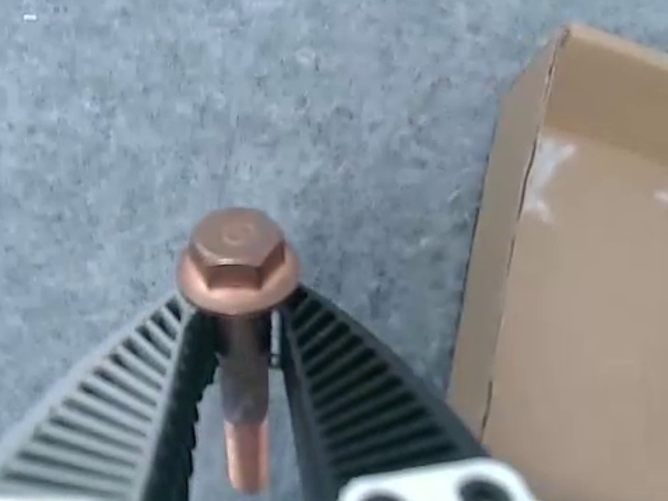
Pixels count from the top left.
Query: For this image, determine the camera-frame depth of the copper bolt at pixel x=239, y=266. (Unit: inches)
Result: Around 4.2 inches
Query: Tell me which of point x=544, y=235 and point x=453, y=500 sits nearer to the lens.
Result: Point x=453, y=500
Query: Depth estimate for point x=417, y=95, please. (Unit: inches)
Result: Around 10.6 inches
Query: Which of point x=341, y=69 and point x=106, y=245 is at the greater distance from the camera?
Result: Point x=341, y=69
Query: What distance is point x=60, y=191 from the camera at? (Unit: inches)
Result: Around 8.5 inches
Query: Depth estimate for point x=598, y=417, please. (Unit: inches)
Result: Around 9.3 inches
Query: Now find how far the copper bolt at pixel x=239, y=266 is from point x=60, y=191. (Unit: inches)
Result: Around 5.4 inches
